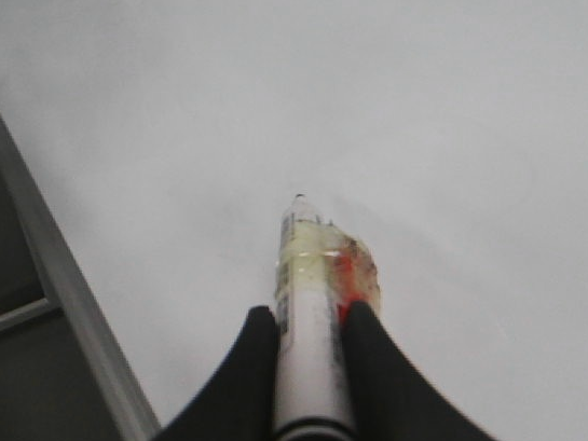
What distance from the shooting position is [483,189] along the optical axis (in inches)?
8.13

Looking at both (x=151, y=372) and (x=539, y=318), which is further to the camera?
(x=151, y=372)

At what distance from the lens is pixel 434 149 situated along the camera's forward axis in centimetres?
22.2

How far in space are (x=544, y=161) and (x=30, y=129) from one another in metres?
0.35

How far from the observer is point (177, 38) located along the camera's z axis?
13.12 inches

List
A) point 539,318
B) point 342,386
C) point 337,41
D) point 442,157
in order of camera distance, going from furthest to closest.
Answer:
point 337,41
point 442,157
point 539,318
point 342,386

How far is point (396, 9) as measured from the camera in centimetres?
25.0

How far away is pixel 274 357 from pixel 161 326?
19.6 centimetres

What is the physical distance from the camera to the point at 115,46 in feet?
1.20

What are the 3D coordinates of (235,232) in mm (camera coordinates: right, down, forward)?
(-29, 6, 267)

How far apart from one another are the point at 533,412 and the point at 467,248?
61mm

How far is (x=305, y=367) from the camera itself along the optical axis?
91mm

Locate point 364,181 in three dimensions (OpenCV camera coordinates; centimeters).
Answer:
(3.2, -1.8, 23.7)

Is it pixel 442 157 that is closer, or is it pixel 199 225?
pixel 442 157

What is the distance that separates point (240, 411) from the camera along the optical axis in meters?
0.08

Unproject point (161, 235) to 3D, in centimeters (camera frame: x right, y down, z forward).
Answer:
(-7.3, 0.8, 29.3)

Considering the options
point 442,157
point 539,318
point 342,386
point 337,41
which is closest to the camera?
point 342,386

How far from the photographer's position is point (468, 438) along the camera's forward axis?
68mm

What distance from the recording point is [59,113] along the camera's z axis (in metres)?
0.38

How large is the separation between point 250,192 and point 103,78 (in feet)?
0.54

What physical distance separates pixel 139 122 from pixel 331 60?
133 millimetres

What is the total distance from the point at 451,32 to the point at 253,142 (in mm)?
111

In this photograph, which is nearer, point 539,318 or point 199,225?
point 539,318
